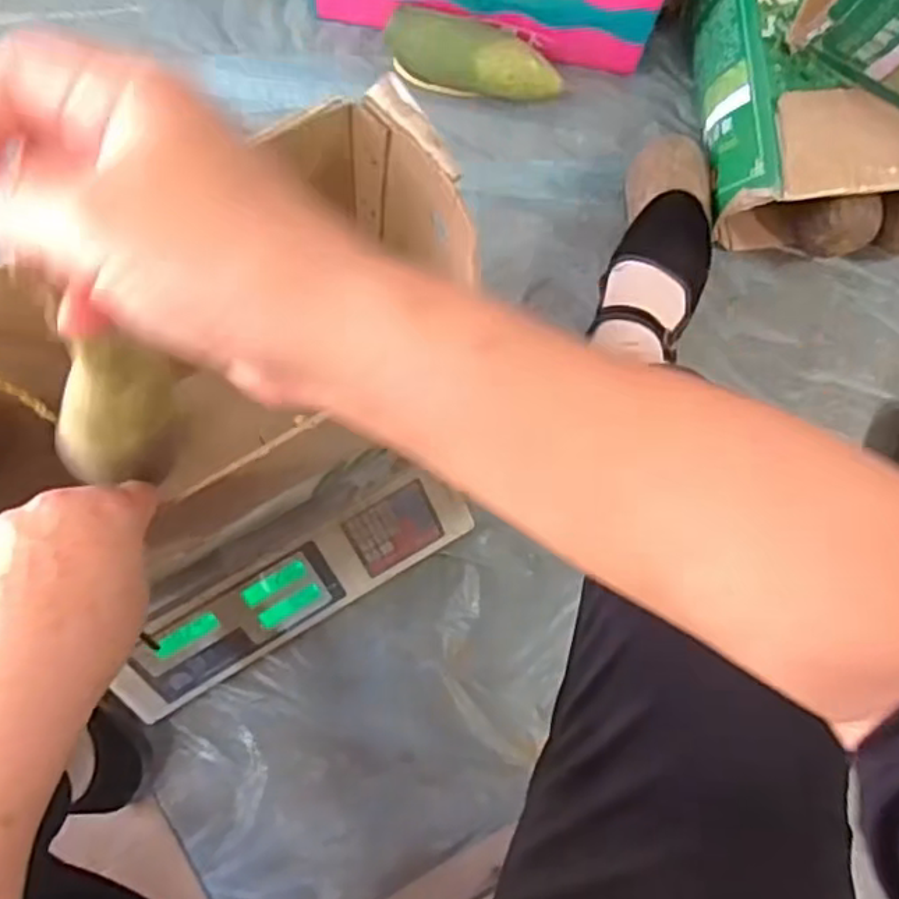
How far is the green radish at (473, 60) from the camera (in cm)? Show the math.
Edge pixels: (384, 40), (562, 76)
Real span: about 17.9 cm
Apparent span = sqrt((562 - 384)^2 + (76 - 40)^2) = 182 px
Focal length: about 800 px
Distance from the camera = focal length * real span / apparent span = 800 * 17.9 / 182 = 78.7 cm
